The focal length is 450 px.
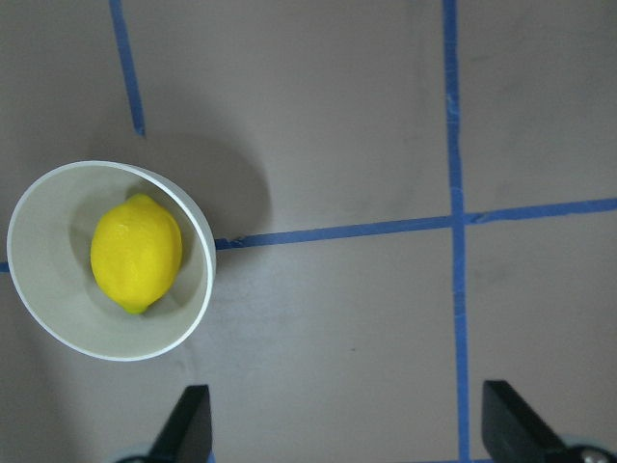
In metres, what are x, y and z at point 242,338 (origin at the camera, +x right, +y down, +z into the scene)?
(-0.060, 0.093, 0.398)

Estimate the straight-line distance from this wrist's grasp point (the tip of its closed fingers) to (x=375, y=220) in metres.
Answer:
0.212

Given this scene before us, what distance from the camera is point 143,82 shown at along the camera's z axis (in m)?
0.344

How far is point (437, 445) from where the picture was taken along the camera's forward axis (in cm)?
41.3

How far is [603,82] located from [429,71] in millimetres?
123

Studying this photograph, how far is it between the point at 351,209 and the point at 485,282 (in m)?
0.125

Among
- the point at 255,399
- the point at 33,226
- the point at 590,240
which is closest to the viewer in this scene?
the point at 33,226

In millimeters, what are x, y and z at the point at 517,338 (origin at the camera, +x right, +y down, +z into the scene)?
(175, 88, 376)

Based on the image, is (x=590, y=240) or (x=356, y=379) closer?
(x=590, y=240)

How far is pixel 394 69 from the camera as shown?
1.064 ft

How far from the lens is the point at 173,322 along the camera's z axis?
35.6cm

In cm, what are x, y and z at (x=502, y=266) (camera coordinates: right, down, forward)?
(15.5, 2.7, 36.0)

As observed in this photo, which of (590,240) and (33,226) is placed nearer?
(33,226)

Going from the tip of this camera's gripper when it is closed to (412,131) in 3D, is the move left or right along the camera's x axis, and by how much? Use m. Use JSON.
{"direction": "right", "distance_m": 0.065}

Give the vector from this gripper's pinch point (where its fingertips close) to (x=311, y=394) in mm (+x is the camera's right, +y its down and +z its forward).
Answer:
(-10, 90, 248)

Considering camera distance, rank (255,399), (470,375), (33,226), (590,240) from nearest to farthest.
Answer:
(33,226) → (590,240) → (470,375) → (255,399)

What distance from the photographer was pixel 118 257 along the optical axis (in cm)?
32.7

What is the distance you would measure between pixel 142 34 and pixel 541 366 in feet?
1.374

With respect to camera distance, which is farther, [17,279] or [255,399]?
[255,399]

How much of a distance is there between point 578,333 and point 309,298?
226 mm

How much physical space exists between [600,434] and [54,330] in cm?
46.9

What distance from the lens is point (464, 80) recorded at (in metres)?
0.323

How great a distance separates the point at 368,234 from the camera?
0.361 m

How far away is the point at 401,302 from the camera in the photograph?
0.376m

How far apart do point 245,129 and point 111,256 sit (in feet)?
0.450

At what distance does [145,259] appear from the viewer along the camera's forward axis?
0.329 meters

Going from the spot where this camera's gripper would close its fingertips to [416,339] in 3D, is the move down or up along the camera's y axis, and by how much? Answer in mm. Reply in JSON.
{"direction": "down", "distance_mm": 33}
